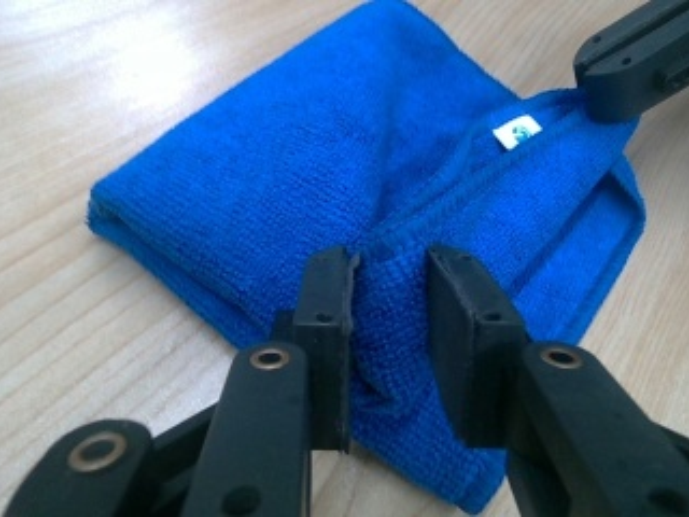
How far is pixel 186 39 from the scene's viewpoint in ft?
0.687

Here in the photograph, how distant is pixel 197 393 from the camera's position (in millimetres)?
124

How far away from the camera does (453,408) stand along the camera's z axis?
80mm

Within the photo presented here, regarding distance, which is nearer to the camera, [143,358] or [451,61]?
[143,358]

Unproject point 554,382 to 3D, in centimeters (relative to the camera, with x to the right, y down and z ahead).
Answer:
(2.8, 1.7, 6.3)

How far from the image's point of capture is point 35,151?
16.1cm

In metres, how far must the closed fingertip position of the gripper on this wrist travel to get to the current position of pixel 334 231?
0.018

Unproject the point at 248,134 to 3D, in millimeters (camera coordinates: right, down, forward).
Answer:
(-30, -38, 145)

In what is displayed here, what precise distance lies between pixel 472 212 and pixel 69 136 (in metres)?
0.144

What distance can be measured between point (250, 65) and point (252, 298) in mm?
141

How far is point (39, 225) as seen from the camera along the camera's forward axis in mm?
145

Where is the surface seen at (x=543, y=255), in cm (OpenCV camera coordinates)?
(6.2, -0.1, 14.5)

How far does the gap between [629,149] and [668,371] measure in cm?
10.9

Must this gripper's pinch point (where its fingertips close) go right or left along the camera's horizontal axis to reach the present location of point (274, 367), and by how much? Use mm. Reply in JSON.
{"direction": "left", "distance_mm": 19}

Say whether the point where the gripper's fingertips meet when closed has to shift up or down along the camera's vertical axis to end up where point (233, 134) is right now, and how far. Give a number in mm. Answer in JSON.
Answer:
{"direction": "up", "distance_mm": 46}

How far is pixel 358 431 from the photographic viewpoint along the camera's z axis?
9.9cm

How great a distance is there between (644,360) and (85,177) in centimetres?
19.4

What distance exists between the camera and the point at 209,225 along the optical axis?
125 millimetres

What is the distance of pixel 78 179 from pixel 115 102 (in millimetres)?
41

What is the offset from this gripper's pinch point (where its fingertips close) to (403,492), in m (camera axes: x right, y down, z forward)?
(0.006, 0.051, 0.004)

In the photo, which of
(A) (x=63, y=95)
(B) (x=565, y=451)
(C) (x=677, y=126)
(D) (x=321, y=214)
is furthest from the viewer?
(C) (x=677, y=126)

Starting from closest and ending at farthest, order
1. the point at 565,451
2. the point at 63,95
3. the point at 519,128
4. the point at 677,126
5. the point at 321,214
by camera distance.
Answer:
the point at 565,451, the point at 321,214, the point at 519,128, the point at 63,95, the point at 677,126

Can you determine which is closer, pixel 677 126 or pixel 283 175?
pixel 283 175

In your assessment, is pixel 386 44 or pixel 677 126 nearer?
pixel 386 44

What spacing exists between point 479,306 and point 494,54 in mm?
204

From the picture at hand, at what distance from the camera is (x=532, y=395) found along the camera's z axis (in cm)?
6.4

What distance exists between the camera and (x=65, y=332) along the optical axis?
0.418 ft
